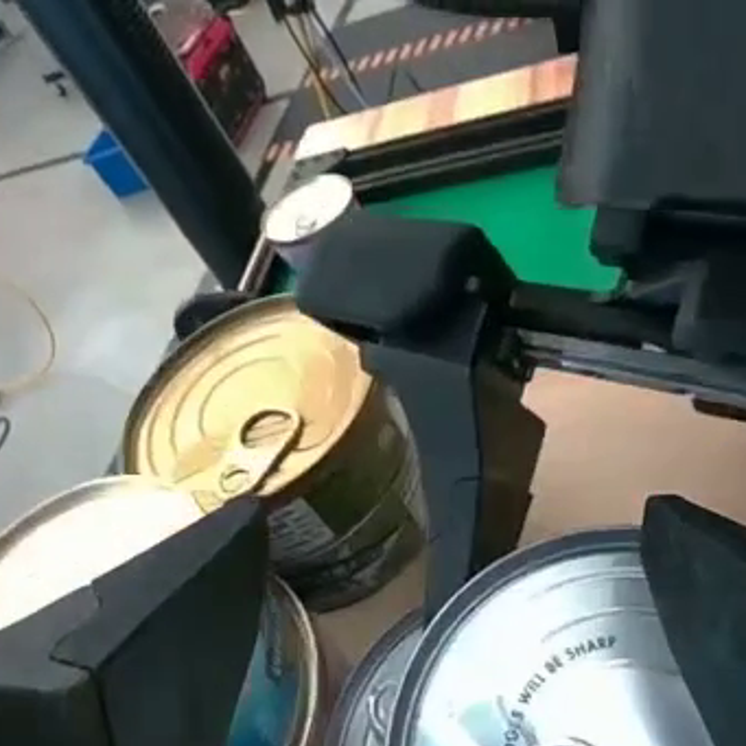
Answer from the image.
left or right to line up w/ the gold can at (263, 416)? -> Left.
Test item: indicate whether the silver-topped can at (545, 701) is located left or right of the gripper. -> Right.
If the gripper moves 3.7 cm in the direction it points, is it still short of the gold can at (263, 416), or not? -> Yep.
